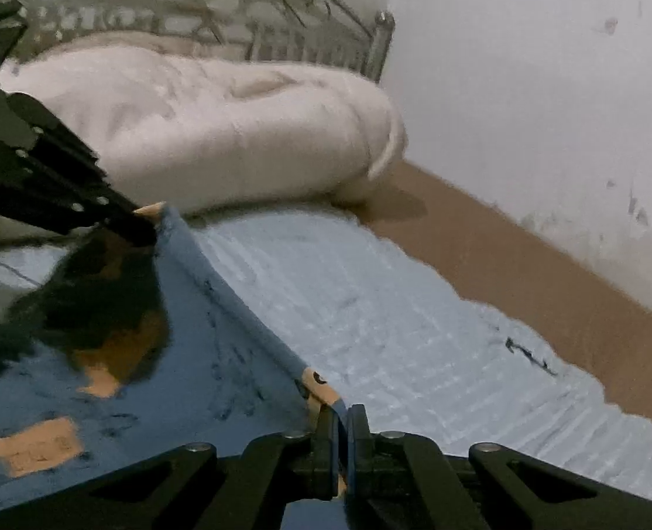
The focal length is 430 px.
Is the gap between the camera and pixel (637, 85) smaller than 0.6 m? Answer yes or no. No
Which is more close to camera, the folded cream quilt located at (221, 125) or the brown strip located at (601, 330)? folded cream quilt
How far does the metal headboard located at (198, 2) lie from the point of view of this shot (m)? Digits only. 1.249
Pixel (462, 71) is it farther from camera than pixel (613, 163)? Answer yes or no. Yes
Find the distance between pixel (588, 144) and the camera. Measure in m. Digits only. 1.081
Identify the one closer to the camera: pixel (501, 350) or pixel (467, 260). pixel (501, 350)
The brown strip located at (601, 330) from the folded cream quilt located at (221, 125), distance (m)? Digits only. 0.770
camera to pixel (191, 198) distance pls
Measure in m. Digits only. 0.581
